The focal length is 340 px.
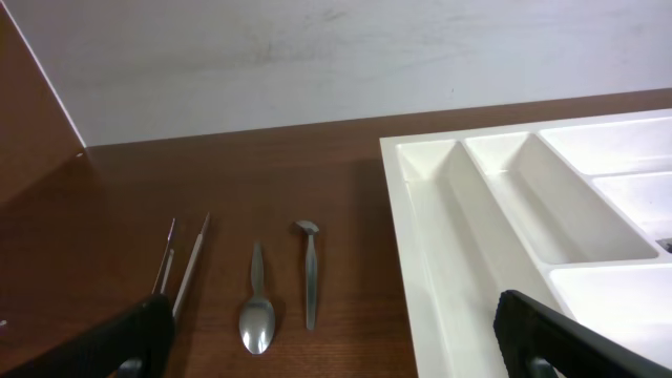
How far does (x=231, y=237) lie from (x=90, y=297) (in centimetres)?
14.2

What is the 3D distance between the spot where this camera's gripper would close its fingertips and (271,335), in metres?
0.19

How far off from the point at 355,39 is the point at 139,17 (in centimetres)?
34.8

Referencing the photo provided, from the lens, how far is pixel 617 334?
0.779 feet

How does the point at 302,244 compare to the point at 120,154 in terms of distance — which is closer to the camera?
the point at 302,244

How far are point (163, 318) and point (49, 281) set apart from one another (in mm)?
372

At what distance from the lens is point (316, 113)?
0.61 meters

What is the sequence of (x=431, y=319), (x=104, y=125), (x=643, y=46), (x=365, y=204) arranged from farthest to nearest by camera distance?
1. (x=104, y=125)
2. (x=643, y=46)
3. (x=365, y=204)
4. (x=431, y=319)

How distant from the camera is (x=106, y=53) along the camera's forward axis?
57.1 centimetres

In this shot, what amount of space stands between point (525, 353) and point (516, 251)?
0.21m

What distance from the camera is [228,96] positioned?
60.1 centimetres

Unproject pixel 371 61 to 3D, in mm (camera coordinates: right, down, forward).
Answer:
(55, -212, 562)

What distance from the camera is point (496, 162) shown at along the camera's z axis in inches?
16.26

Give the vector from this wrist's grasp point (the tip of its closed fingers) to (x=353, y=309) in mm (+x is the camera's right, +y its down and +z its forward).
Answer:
(14, 64, 185)

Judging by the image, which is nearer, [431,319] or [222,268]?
[431,319]

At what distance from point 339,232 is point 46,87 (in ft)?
2.00

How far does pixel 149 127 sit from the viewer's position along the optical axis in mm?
636

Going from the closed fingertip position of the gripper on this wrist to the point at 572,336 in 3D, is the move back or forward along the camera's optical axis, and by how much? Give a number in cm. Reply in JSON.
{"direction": "back", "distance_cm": 2.8}

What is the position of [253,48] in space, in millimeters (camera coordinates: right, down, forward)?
(-138, -232, 559)

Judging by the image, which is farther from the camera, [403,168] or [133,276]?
[403,168]

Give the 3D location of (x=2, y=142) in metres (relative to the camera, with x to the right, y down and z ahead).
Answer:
(-0.518, -0.074, 0.522)

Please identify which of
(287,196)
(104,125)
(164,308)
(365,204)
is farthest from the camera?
(104,125)

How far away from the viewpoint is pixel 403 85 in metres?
0.58

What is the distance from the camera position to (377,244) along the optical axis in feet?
1.12

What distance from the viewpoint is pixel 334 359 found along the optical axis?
0.25 meters

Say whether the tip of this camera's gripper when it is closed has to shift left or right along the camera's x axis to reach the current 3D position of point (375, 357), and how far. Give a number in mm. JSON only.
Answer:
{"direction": "right", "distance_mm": 28}

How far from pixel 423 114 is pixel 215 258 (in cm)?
41.5
